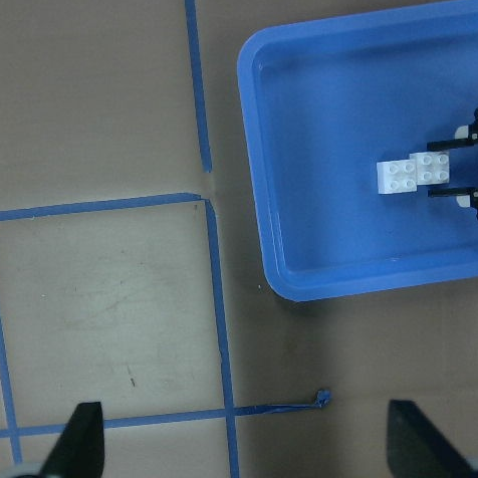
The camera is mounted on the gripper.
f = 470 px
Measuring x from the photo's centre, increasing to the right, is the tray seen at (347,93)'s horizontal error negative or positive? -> Positive
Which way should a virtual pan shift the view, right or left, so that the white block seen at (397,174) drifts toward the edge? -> Left
